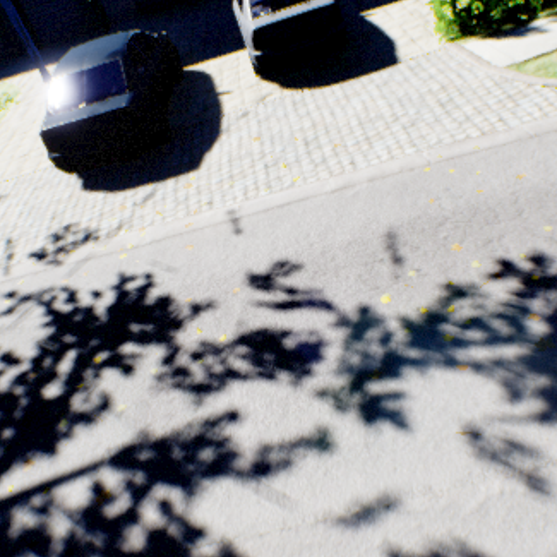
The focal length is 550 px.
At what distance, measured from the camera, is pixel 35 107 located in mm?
13815

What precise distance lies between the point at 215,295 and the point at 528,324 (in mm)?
3376

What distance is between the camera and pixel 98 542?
4530 mm

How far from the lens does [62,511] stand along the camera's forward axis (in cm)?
484

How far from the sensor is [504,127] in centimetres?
745

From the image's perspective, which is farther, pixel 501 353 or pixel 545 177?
pixel 545 177

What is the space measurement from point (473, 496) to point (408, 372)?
4.01ft

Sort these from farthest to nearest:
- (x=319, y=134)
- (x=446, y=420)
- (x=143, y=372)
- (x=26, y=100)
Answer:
(x=26, y=100) → (x=319, y=134) → (x=143, y=372) → (x=446, y=420)

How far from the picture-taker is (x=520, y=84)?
816 cm

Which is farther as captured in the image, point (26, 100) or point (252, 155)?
point (26, 100)

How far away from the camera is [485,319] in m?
5.15

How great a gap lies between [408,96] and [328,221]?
3.22 metres

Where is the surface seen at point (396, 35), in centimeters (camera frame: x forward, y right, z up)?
(1104, 239, 491)

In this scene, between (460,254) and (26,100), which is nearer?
(460,254)

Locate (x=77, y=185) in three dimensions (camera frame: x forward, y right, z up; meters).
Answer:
(9.60, -3.50, 1.62)

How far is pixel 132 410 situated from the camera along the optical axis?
18.0 ft

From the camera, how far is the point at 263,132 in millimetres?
9225

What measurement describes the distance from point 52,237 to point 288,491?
5900 mm

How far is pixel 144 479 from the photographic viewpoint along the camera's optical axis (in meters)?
4.86

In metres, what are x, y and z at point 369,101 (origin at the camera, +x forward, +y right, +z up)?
(9.04, 1.50, 2.91)

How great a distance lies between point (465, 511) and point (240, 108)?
829 centimetres

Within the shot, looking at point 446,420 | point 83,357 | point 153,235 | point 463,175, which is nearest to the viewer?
point 446,420

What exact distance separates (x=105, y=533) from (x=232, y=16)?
46.7 feet
